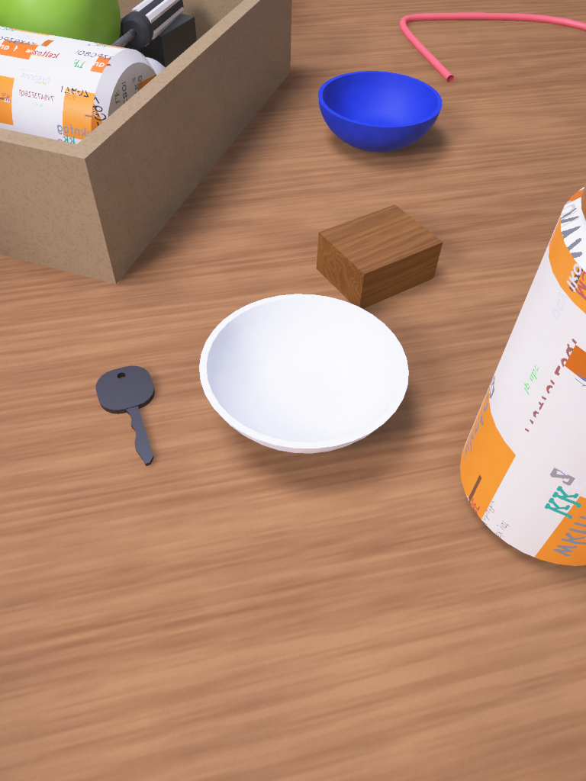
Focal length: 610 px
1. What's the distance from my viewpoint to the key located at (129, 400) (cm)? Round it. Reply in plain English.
28 cm from the camera.
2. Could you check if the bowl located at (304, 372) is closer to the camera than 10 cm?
no
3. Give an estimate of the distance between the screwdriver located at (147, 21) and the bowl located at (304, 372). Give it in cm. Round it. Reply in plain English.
The distance is about 31 cm.
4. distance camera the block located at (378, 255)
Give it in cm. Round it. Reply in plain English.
Approximately 32 cm.
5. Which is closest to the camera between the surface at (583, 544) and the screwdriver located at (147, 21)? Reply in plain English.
The surface at (583, 544) is nearer.
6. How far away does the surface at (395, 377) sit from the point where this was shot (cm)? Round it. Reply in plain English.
It's roughly 27 cm from the lens.
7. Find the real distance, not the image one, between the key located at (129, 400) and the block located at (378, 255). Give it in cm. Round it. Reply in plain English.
Estimated: 15 cm.
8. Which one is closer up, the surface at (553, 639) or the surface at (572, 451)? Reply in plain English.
The surface at (572, 451) is nearer.
